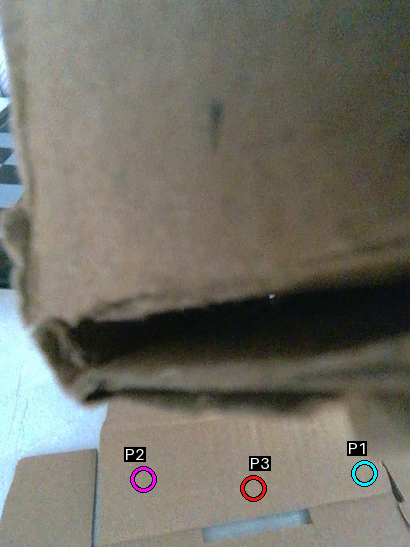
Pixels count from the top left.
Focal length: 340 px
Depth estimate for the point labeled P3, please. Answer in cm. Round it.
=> about 18 cm
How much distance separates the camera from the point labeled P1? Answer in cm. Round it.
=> about 19 cm
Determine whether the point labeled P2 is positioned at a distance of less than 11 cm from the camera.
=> nope
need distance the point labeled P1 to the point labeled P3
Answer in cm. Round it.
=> about 7 cm
